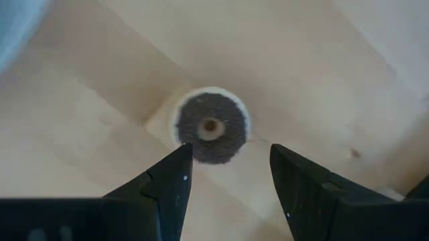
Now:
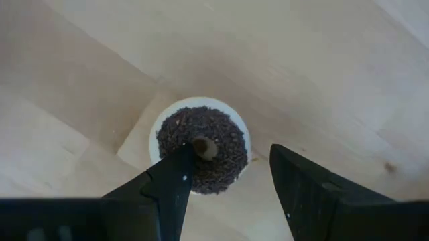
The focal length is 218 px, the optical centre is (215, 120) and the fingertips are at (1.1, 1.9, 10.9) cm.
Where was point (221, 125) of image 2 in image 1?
[229, 110]
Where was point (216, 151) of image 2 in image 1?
[223, 130]
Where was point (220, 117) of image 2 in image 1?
[229, 104]
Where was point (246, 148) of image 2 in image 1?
[246, 130]
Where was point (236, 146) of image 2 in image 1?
[238, 128]
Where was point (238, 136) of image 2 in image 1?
[241, 119]
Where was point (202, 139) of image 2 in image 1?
[212, 120]
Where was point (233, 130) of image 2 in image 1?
[238, 114]
